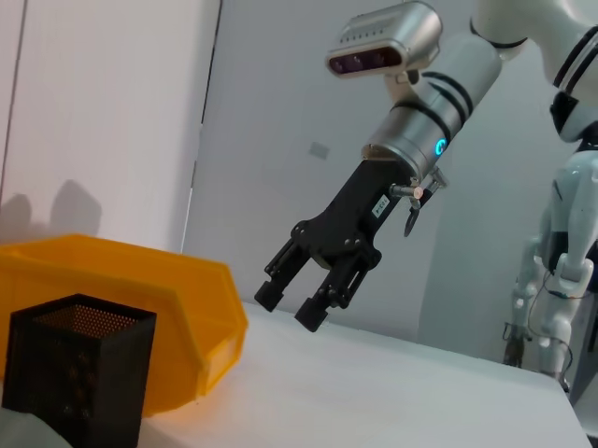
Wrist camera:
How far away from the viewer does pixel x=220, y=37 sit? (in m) Its depth is about 0.93 meters.
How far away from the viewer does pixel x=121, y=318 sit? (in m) Its depth is about 0.44 meters.
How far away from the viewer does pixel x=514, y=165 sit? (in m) Its depth is about 2.60 meters.
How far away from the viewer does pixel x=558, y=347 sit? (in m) Its depth is about 1.77 meters.
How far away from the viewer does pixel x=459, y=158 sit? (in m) Its depth is about 2.67 meters.
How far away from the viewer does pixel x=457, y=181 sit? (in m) Its depth is about 2.67 meters.
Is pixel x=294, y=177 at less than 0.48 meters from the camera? nope
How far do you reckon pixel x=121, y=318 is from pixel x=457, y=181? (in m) That's roughly 2.42 meters.
